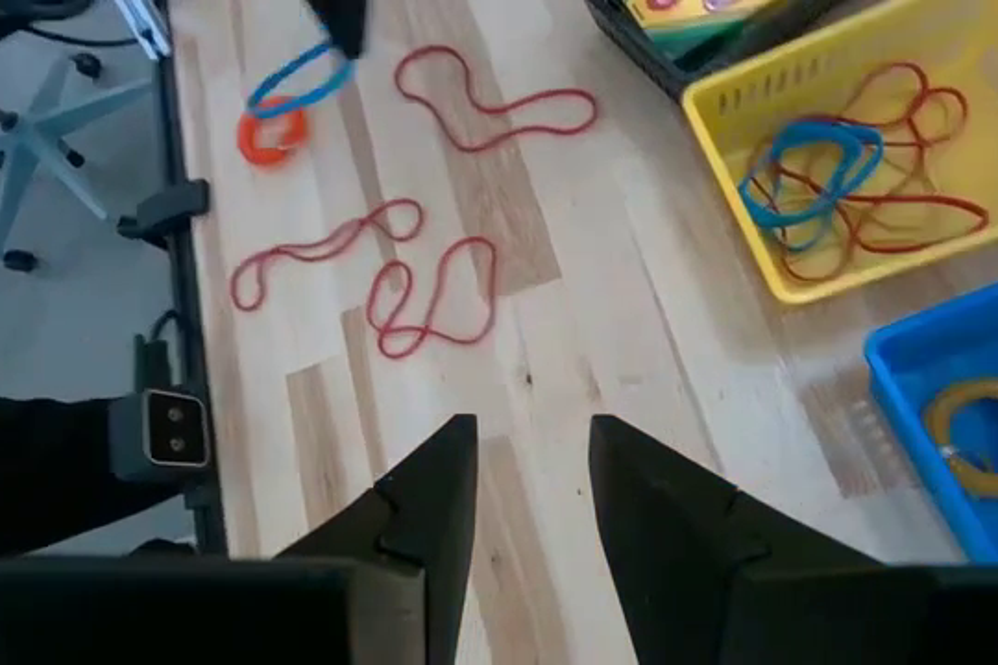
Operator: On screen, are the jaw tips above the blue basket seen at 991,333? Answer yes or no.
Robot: no
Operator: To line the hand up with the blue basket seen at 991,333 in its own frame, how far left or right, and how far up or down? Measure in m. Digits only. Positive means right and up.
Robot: [0.210, -0.034]
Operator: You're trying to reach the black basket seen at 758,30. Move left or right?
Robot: right
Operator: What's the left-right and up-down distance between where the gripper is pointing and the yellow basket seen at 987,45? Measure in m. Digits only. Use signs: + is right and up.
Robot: [0.226, 0.084]
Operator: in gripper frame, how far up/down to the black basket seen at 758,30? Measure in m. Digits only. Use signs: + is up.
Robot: 0.092
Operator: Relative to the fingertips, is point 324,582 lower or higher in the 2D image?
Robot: lower
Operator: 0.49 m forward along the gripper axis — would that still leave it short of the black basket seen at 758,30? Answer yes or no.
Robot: no
